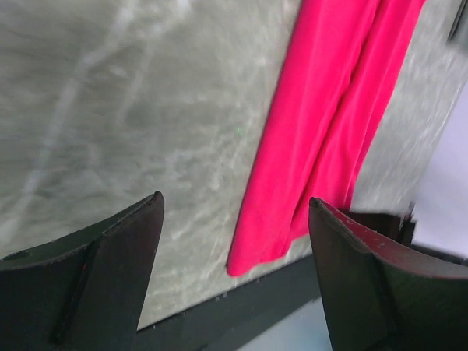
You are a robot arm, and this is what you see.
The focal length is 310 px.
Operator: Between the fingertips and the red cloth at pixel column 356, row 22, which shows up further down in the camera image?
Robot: the fingertips
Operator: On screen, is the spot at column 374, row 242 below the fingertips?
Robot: yes
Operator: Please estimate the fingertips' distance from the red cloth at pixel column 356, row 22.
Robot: 22.6 centimeters
